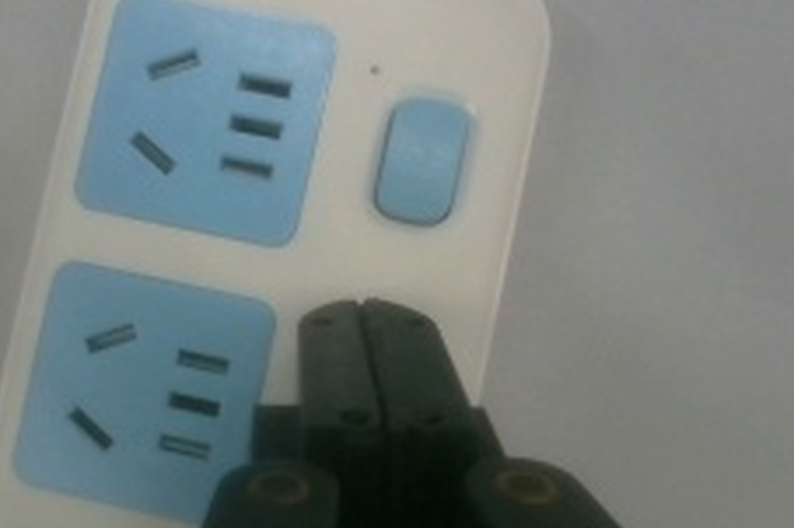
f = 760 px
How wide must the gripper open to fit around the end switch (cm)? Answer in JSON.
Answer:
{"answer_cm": 1.1}
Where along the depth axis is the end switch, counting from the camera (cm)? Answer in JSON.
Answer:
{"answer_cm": 10.5}
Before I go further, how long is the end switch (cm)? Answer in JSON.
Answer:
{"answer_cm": 1.7}
